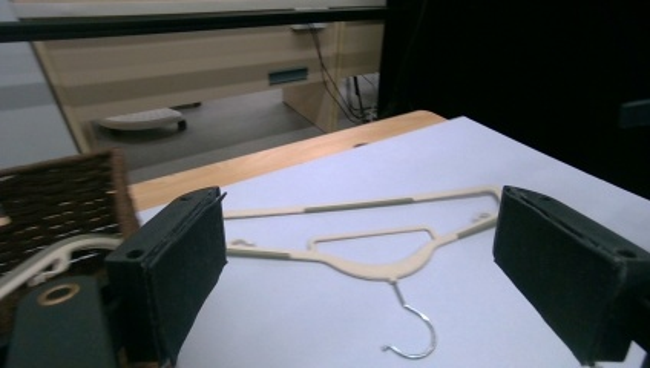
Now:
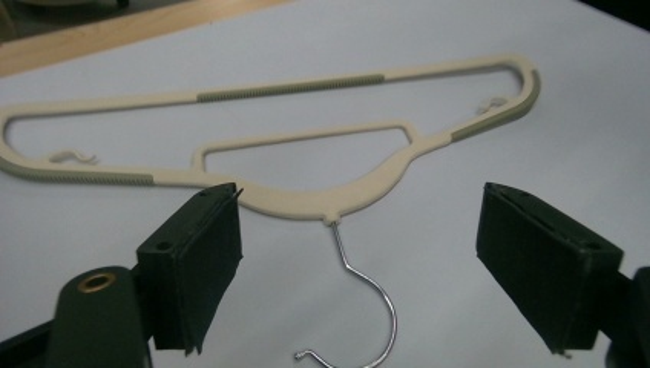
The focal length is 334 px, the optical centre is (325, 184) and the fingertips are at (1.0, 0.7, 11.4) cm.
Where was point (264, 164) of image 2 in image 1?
[349, 249]
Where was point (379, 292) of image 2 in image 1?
[424, 319]
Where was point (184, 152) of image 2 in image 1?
[301, 242]
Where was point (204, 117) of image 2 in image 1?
[309, 222]
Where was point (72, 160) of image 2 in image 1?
[242, 244]
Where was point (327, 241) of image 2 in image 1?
[392, 292]
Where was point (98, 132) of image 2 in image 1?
[251, 229]
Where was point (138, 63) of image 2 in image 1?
[263, 189]
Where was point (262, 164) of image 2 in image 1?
[348, 249]
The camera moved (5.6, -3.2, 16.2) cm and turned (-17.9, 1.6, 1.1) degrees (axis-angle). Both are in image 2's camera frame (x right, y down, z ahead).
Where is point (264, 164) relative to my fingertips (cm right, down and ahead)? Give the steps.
Same point in image 1: (349, 249)
Lens distortion: small
Without the rotation = (349, 249) rotated by (17.9, -1.6, -1.1) degrees = (340, 143)
Disparity in x = 340 - 264 = 76 px
Pixels from centre = 340 - 325 = 15 px
Depth = (focal length × move right - pixels from centre × move ahead) / disparity = (334 × 5.6 - 15 × 16.2) / 76 = (1870.4 - 243) / 76 = 1627.4 / 76 = 21.4 cm
Right of the camera = (x - centre x) × depth / focal length = (264 - 325) × 21.4 / 334 = -3.9 cm
Down from the camera = (y - centre y) × depth / focal length = (164 - 184) × 21.4 / 334 = -1.3 cm
Offset = (right, down, depth) - fingertips = (-3.9, -1.3, 21.4) - (1.0, 0.7, 11.4) = (-4.9, -2.0, 10.0) cm
Between the fingers? no
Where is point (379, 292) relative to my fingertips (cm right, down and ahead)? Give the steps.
Same point in image 1: (424, 319)
Lens distortion: small
Without the rotation = (424, 319) rotated by (17.9, -1.6, -1.1) degrees = (409, 206)
Disparity in y = 206 - 292 = -86 px
Pixels from centre = 206 - 184 = 22 px
Depth = (focal length × move down - pixels from centre × move ahead) / disparity = (334 × (-3.2) - 22 × 16.2) / (-86) = (-1068.8 - 356.4) / (-86) = -1425.2 / (-86) = 16.6 cm
Right of the camera = (x - centre x) × depth / focal length = (379 - 325) × 16.6 / 334 = 2.7 cm
Down from the camera = (y - centre y) × depth / focal length = (292 - 184) × 16.6 / 334 = 5.4 cm
Offset = (right, down, depth) - fingertips = (2.7, 5.4, 16.6) - (1.0, 0.7, 11.4) = (1.7, 4.7, 5.2) cm
Between the fingers? no
